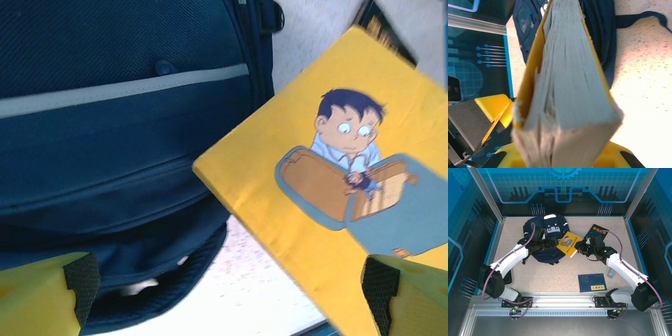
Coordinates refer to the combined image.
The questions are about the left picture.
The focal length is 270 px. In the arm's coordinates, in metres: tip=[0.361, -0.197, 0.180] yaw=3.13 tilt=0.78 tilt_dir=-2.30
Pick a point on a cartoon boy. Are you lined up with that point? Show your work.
Cartoon boy: pixel (346, 129)
Going straight down, the gripper lands at: (142, 229)
Error right in the image ≈ 0.099 m
Error up in the image ≈ 0.064 m
Image right, in the arm's axes = (cos(yaw), sin(yaw)) = (cos(3.13), sin(3.13)) = (-1.000, 0.012)
Image up, in the arm's axes = (-sin(yaw), cos(yaw)) = (-0.012, -1.000)
Move = error right × image right + error up × image up = 0.099 × (-1.000, 0.012) + 0.064 × (-0.012, -1.000) = (-0.100, -0.063) m
Target = tip + move = (0.361, -0.197) + (-0.100, -0.063) = (0.261, -0.260) m
Distance to move = √((-0.100)² + (-0.063)²) = 0.118 m
Lined up (within 0.02 m)? 0.118 ≥ 0.02, so no
